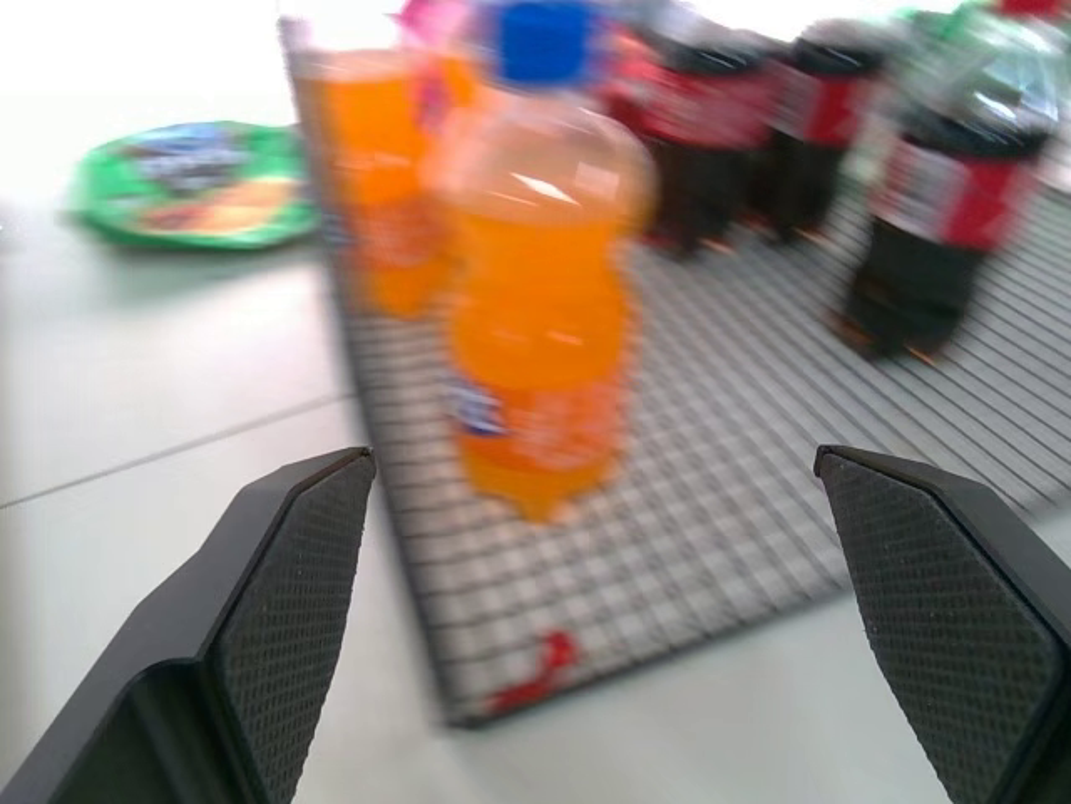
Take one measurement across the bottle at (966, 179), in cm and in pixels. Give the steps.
Real span: about 5.1 cm
Opposite edges: (892, 154), (1026, 200)
Apparent span = sqrt((1026 - 892)^2 + (200 - 154)^2) = 142 px
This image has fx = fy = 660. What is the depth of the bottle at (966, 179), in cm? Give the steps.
Depth = focal length * real span / apparent span = 660 * 5.1 / 142 = 23.7 cm
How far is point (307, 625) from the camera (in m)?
0.08
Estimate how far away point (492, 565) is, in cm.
22.7
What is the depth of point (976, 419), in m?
0.28
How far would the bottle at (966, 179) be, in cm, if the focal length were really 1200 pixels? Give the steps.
Depth = focal length * real span / apparent span = 1200 * 5.1 / 142 = 43.1 cm
